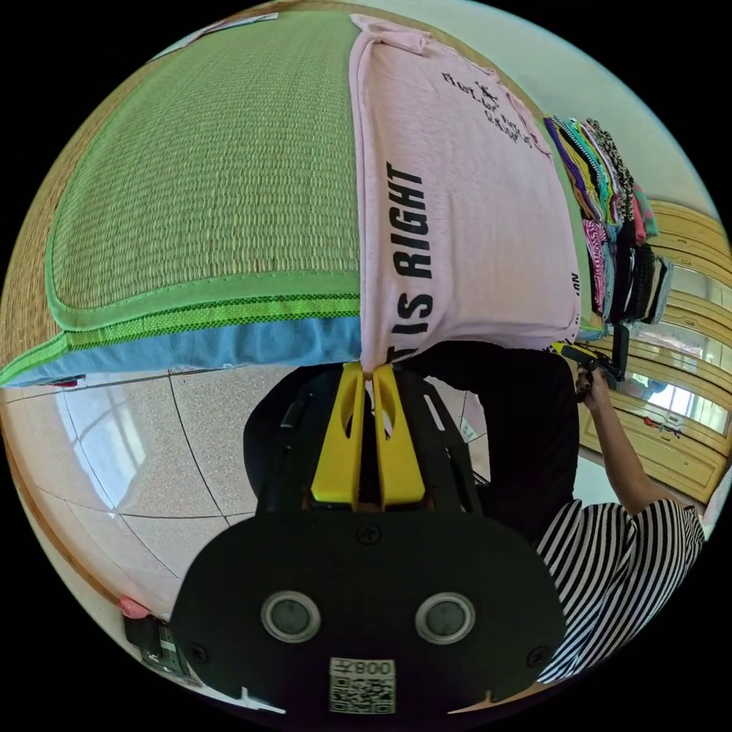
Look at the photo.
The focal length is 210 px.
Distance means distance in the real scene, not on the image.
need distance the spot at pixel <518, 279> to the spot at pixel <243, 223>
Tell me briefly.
35.9 cm or so.
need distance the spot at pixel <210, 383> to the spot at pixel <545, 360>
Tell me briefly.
113.6 cm or so.
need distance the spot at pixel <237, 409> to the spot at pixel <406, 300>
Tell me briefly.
86.4 cm or so.
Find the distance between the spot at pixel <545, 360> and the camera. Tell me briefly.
Roughly 45.8 cm.
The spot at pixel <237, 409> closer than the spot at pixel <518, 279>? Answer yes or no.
no
